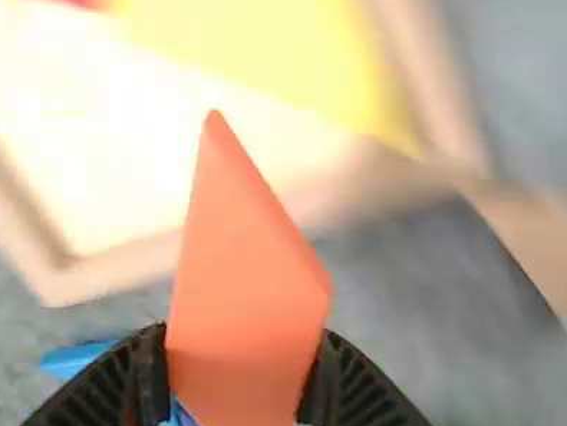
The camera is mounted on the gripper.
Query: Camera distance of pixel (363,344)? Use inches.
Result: 7.6 in.
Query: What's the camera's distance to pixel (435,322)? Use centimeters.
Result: Roughly 18.8 cm.
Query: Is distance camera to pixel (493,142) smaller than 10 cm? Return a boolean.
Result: False
